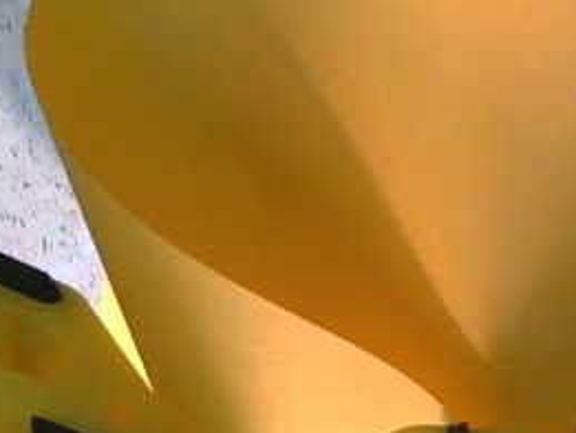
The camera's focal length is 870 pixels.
Which has the lower depth value, point <471, 65> or point <340, 343>? Reply in plain English.
The closer one is point <471, 65>.
Which has the lower depth value, point <354, 16> or point <89, 325>? Reply in plain English.
The closer one is point <354, 16>.
Which has the lower depth value, point <515, 294> or point <204, 85>? Reply in plain English.
The closer one is point <515, 294>.
Point <393, 215> — depth? No need to be exact. Reply in plain English.
Point <393, 215> sits about 10 cm away.
how far is it point <471, 65> to point <393, 215>
No need to be exact. Reply in plain English.
approx 2 cm
